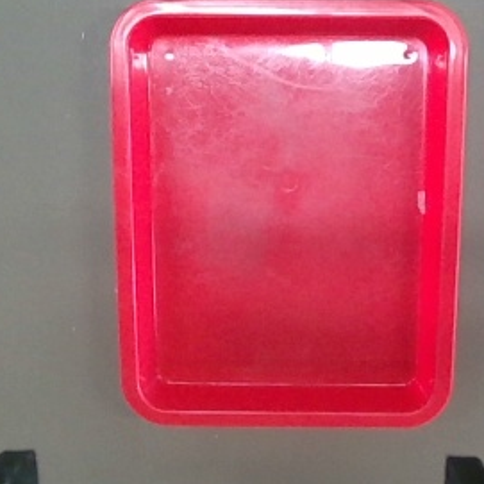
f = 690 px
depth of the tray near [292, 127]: 54.8 centimetres.
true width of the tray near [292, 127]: 26.4 centimetres.
